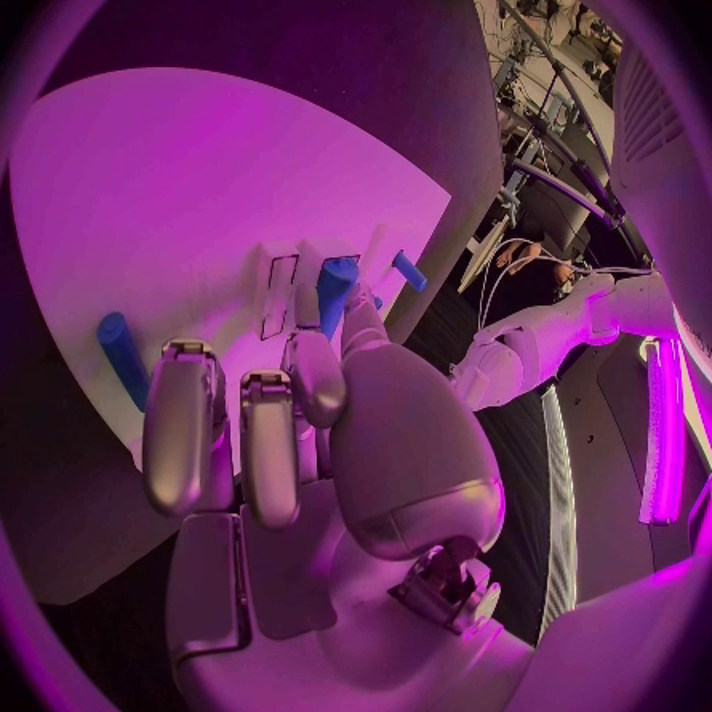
[request] If I'm looking through this camera, how far away is the point at 228,271? Answer in a sentence.
[reply] Seen from the camera, the point at 228,271 lies at a depth of 101 mm.
[request] Guess how far the upright blue block located at 335,296 is from the lens. Answer in a sentence.
[reply] The camera is separated from the upright blue block located at 335,296 by 143 mm.
[request] Any idea how far the point at 495,386 is from the point at 399,314? Answer in a sentence.
[reply] The 3D distance between the point at 495,386 and the point at 399,314 comes to 240 mm.
